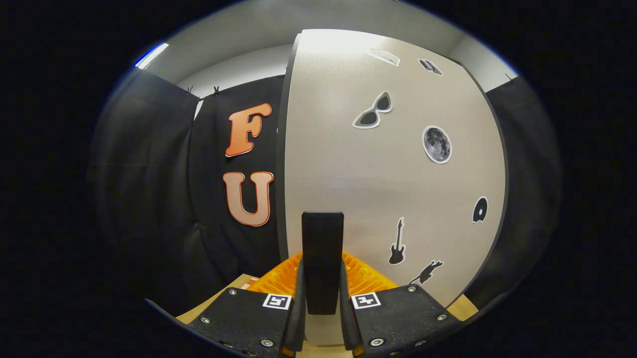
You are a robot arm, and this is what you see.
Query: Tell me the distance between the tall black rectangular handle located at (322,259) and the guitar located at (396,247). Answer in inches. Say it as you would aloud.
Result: three inches
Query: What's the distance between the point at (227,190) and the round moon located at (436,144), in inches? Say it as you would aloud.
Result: thirty-three inches
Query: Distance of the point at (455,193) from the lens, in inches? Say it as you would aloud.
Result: five inches
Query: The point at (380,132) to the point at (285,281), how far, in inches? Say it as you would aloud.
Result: six inches
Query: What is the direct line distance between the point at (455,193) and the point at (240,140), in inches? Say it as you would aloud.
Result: thirty-three inches
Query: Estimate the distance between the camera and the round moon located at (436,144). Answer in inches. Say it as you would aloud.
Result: five inches
